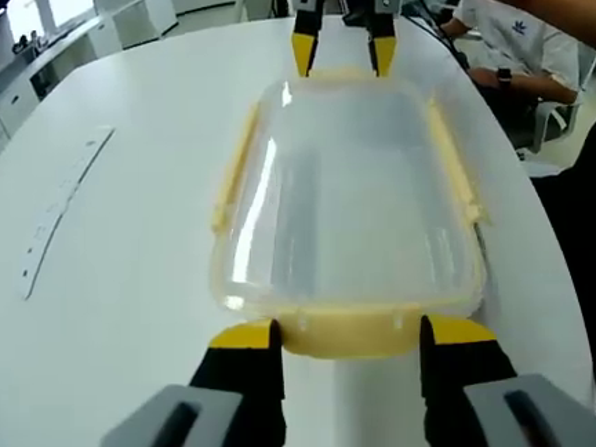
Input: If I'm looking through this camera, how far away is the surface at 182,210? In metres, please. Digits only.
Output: 0.270
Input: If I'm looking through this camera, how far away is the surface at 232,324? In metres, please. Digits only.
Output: 0.201
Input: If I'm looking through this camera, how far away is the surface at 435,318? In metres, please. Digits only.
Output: 0.096
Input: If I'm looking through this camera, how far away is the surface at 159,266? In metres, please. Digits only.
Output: 0.238
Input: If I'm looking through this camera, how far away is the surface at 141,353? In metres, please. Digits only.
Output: 0.194
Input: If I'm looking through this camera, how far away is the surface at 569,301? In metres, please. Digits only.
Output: 0.157
